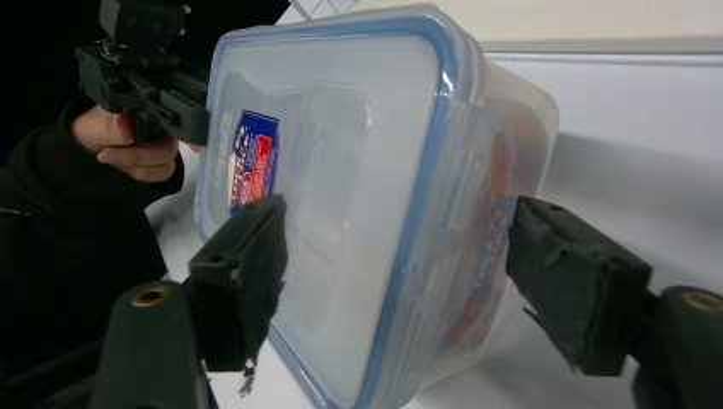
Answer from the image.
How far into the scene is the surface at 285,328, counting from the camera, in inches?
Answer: 5.6 inches
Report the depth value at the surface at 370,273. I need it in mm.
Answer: 105 millimetres
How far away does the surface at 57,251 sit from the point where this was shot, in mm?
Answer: 385 millimetres
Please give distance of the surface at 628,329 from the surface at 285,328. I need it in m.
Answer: 0.112 metres
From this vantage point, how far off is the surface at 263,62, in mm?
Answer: 166 millimetres
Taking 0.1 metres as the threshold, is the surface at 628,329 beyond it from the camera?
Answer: No
